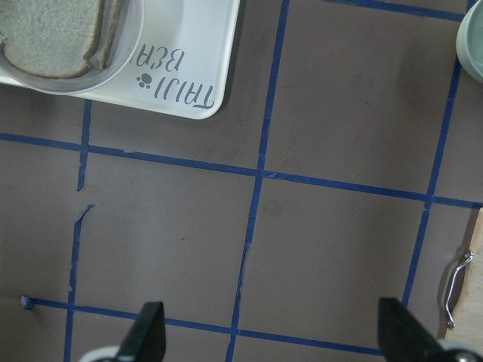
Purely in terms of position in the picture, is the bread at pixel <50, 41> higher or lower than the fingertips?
higher
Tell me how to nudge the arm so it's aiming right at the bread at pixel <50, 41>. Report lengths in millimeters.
left by 244 millimetres and up by 201 millimetres
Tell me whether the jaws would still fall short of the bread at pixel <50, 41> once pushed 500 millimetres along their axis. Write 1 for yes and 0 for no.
0
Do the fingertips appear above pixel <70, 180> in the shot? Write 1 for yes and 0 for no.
0
